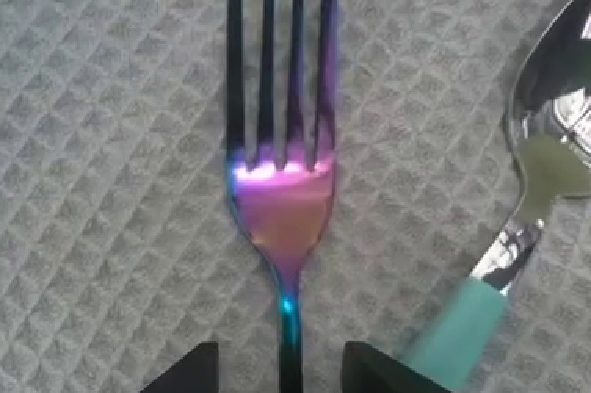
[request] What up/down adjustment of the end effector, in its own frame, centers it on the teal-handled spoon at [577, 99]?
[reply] 0.053 m up in the wrist view.
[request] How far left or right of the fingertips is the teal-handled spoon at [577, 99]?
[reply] Maybe 0.064 m to the right.
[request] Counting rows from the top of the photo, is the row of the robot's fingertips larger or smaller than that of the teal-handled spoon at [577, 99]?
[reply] The row number is larger for the robot's fingertips.
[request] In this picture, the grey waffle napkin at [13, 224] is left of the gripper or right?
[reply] Looks like left.
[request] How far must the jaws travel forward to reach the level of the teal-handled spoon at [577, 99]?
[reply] That'd be 0.020 m.
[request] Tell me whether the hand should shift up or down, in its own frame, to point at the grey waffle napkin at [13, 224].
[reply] Move the gripper up.
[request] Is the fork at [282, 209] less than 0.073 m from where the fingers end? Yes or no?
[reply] Yes
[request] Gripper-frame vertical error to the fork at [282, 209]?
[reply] It's 0.030 m up in the gripper's frame.
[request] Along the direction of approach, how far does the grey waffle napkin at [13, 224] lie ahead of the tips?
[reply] About 0.011 m along the axis.
